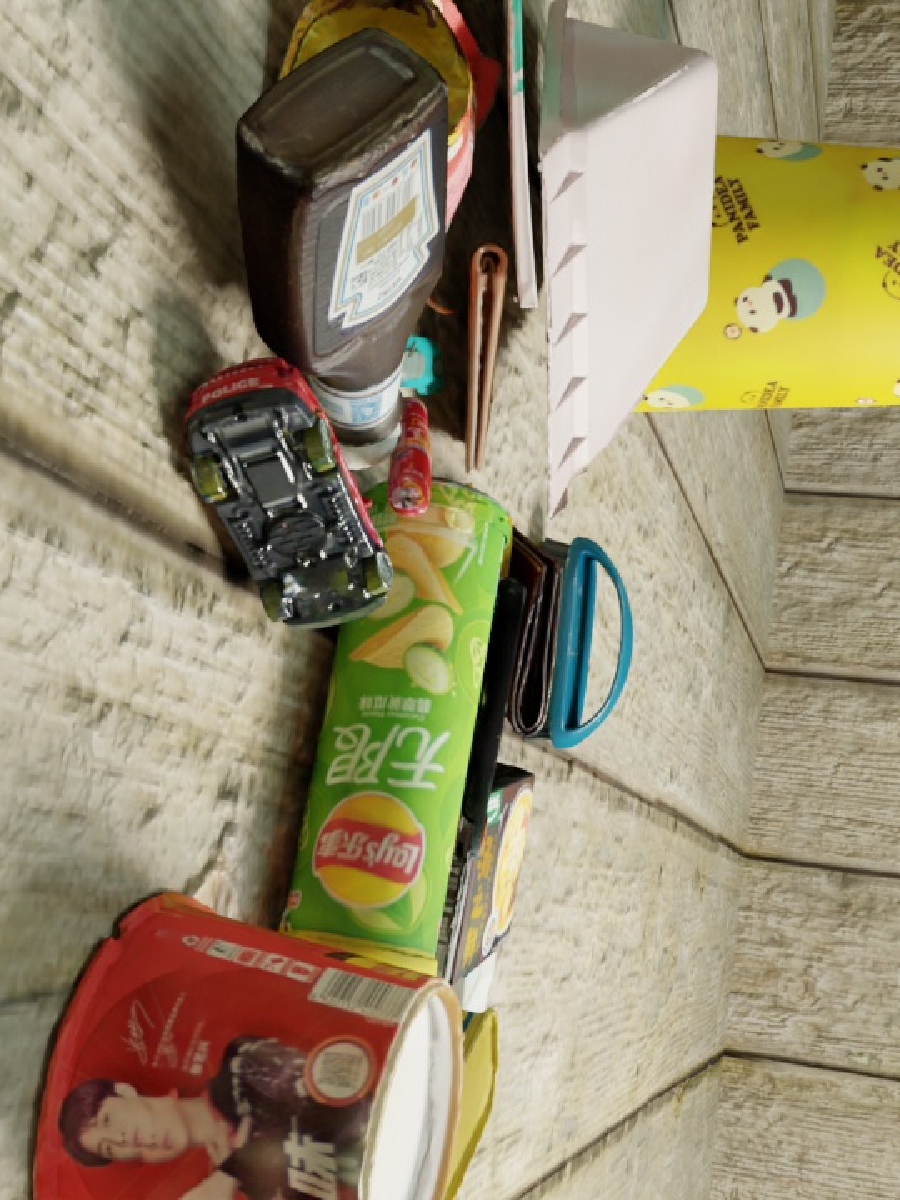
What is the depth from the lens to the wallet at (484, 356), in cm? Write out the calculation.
Edges: (490, 242), (480, 468)
True span across the view ≈ 11.9 cm
Apparent span = √((490 − 480)² + (468 − 242)²) = 226 px
Focal length ≈ 1530 px
Depth = focal length × true span / apparent span = 1530 × 11.9 / 226 = 80.6 cm
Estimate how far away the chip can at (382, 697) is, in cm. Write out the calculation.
Edges: (438, 480), (357, 952)
True span across the view ≈ 21.2 cm
Apparent span = √((438 − 357)² + (952 − 480)²) = 479 px
Depth = focal length × true span / apparent span = 1530 × 21.2 / 479 = 67.7 cm
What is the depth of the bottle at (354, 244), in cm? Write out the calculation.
Edges: (376, 30), (365, 458)
True span across the view ≈ 15.8 cm
Apparent span = √((376 − 365)² + (458 − 30)²) = 428 px
Depth = focal length × true span / apparent span = 1530 × 15.8 / 428 = 56.5 cm
